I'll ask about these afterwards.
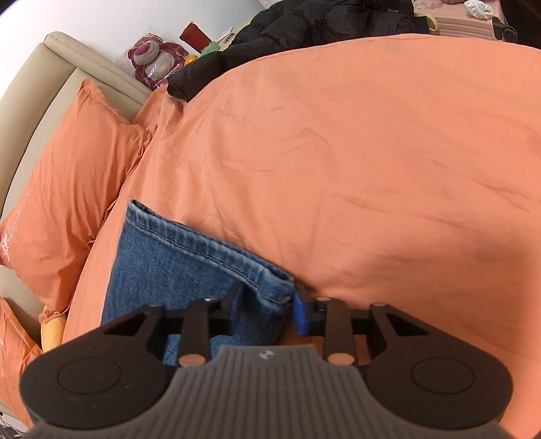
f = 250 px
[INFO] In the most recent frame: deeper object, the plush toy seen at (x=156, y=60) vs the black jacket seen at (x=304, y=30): the plush toy
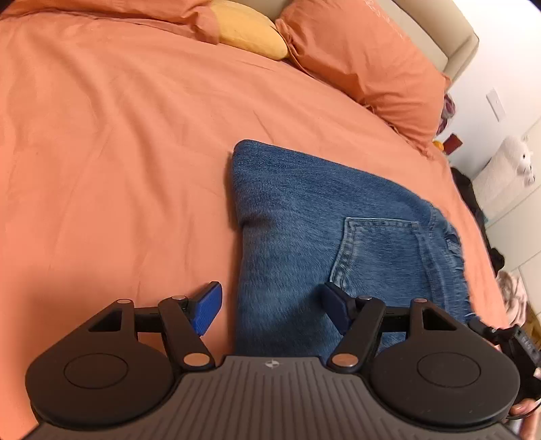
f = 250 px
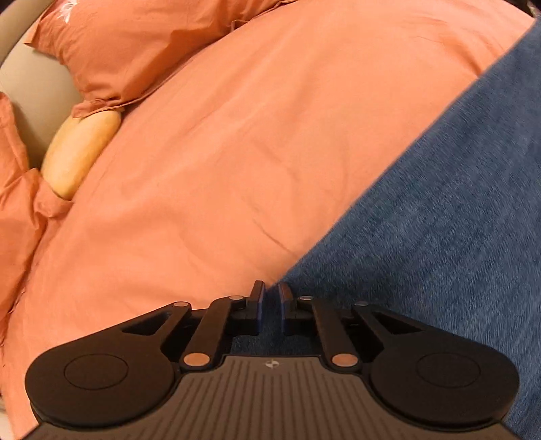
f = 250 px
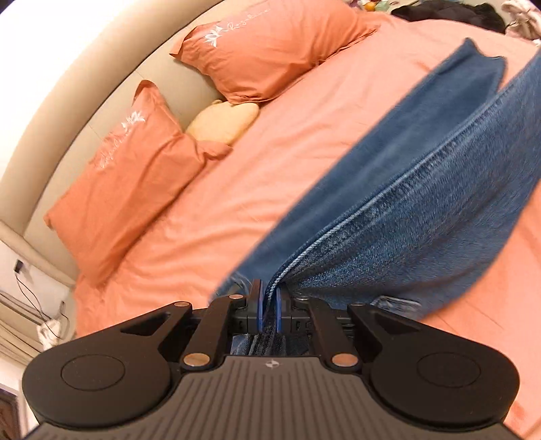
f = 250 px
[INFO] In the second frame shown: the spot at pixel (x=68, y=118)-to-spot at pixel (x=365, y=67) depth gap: 42.6cm
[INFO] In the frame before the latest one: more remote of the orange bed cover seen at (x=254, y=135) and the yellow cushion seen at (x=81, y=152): the yellow cushion
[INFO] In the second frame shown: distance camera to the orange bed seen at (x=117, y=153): 15.8cm
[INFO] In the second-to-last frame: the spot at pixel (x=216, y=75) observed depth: 28.4cm
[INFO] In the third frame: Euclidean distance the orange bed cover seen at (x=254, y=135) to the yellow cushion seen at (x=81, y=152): 35.4cm
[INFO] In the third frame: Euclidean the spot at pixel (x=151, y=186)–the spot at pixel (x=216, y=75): 17.3cm
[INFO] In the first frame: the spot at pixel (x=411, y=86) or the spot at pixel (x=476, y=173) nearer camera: the spot at pixel (x=476, y=173)
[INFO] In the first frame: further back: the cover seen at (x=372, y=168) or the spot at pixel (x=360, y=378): the cover seen at (x=372, y=168)
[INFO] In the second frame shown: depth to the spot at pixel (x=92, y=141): 15.0cm
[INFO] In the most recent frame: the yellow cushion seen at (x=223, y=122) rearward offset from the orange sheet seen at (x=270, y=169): 17.7cm
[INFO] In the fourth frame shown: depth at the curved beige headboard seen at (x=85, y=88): 65.7cm
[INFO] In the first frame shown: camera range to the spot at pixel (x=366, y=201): 13.3cm
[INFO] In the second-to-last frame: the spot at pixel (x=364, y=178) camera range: 14.7cm
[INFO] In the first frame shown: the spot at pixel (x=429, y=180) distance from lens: 11.2cm
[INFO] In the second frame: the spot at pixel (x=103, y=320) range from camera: 7.4cm
